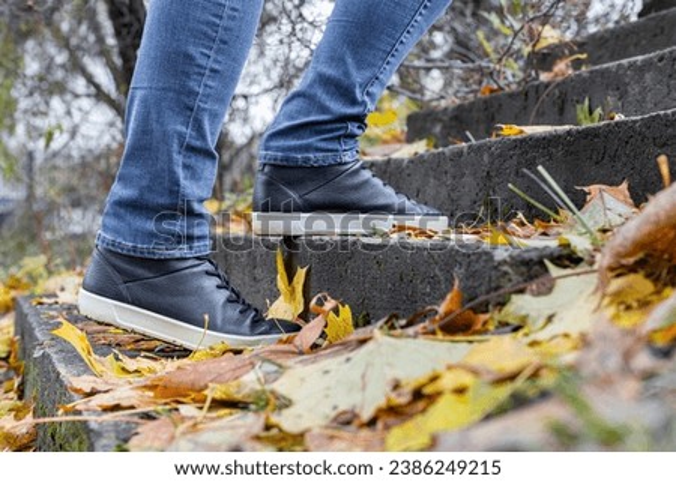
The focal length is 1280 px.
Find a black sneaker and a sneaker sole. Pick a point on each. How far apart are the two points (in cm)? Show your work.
Black sneaker: pixel (173, 302), depth: about 166.9 cm
Sneaker sole: pixel (161, 325), depth: about 168.9 cm
Gap in the image plane: about 3.6 cm
Depth gap = 168.9 - 166.9 = 2.0 cm
Distance = sqrt(gap in the image plane^2 + depth gap^2) = sqrt(3.6^2 + 2.0^2) = 4.1 cm
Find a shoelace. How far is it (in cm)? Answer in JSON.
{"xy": [229, 289], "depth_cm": 171.3}
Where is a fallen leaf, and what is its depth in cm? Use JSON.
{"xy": [356, 380], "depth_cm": 122.4}
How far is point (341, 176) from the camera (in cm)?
177.8
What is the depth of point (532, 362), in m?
1.143
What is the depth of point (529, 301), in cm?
127.0
